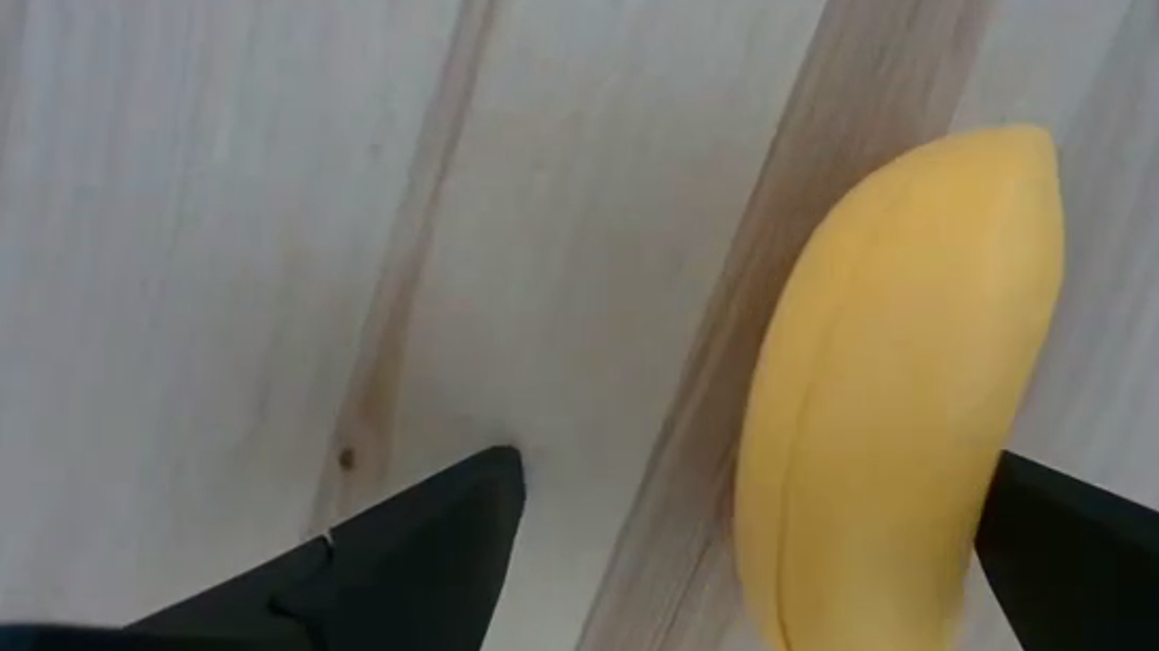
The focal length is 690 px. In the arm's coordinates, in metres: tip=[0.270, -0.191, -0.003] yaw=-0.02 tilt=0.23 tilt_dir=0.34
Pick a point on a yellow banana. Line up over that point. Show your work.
Yellow banana: pixel (888, 423)
Spot straight below the gripper: (743, 482)
Error right in the picture ~ 0.012 m
Error up in the picture ~ 0.018 m
Picture right, in the arm's axes = (cos(yaw), sin(yaw)) = (cos(-0.02), sin(-0.02)) = (1.000, -0.020)
Picture up, in the arm's axes = (-sin(yaw), cos(yaw)) = (0.020, 1.000)
Move = error right * picture right + error up * picture up = 0.012 * (1.000, -0.020) + 0.018 * (0.020, 1.000) = (0.012, 0.018) m
Goal = tip + move = (0.270, -0.191) + (0.012, 0.018) = (0.282, -0.173) m
Distance to move = sqrt(0.012**2 + 0.018**2) = 0.022 m
Lined up to begin with (within 0.02 m)? 0.022 >= 0.02, so no
